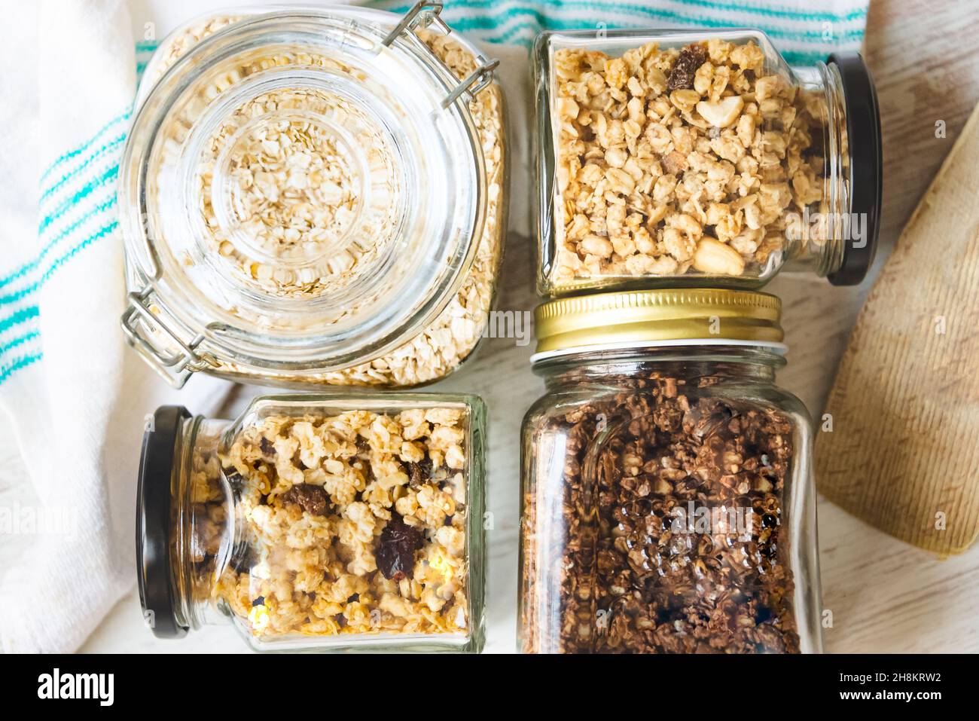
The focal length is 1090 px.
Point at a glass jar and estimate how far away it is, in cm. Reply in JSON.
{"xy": [668, 480], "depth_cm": 30.2}
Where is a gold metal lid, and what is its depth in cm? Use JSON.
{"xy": [658, 319], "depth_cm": 30.3}
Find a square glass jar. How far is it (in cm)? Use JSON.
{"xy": [700, 160], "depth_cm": 30.0}
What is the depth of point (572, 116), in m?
0.302
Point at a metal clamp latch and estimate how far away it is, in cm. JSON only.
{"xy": [153, 352], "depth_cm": 31.3}
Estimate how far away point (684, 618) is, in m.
0.302
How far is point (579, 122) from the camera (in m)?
0.304
